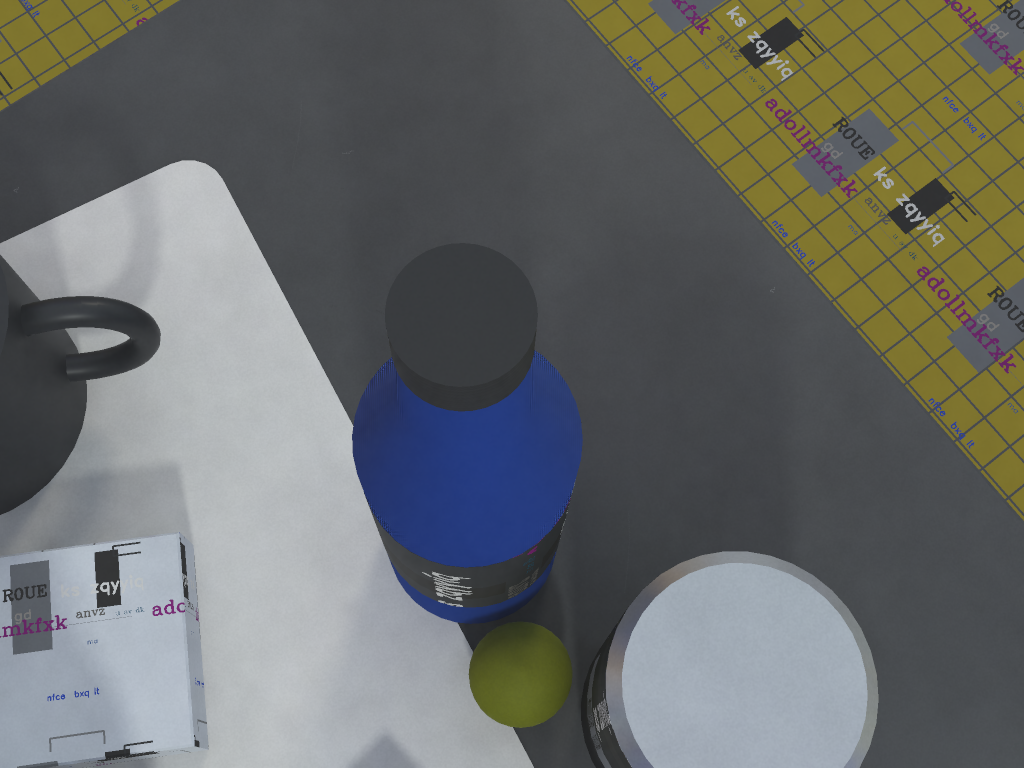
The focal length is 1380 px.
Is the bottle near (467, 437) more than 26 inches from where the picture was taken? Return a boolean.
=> False
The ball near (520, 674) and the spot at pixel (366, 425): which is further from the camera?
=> The ball near (520, 674).
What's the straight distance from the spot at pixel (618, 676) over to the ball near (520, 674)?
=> 3.1 inches.
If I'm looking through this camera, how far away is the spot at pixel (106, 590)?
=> 18.0 inches.
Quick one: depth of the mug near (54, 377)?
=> 18.4 inches.
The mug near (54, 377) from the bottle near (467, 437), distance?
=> 8.6 inches.
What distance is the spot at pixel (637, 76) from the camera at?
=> 61.5 inches.
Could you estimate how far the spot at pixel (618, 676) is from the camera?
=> 14.6 inches.
